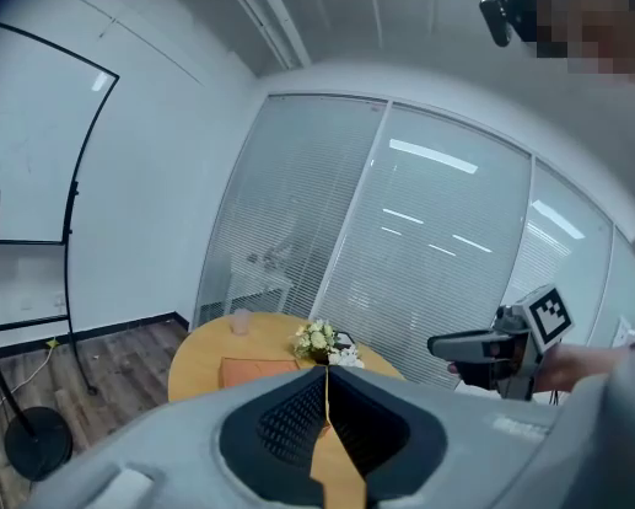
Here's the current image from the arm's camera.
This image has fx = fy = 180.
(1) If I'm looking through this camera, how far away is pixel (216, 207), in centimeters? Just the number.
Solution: 161.2
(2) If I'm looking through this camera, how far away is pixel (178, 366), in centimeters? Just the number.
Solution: 43.0
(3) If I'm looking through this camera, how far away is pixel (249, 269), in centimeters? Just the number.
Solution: 145.5
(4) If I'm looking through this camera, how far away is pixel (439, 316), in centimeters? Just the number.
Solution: 97.6
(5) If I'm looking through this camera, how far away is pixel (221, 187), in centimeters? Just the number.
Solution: 161.4
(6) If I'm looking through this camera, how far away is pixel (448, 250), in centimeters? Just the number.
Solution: 99.3
